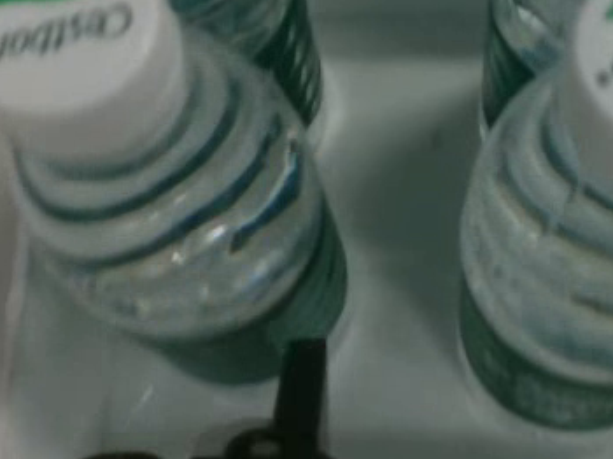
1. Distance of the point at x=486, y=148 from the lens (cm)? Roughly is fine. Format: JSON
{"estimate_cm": 21}
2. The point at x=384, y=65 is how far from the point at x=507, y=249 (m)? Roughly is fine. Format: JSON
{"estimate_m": 0.17}
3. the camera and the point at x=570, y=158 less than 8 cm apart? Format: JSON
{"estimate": false}
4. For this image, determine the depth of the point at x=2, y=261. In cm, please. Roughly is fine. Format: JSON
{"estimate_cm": 36}
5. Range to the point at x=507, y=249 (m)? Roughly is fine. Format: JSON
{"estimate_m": 0.20}
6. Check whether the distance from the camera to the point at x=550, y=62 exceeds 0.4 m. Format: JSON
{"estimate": false}
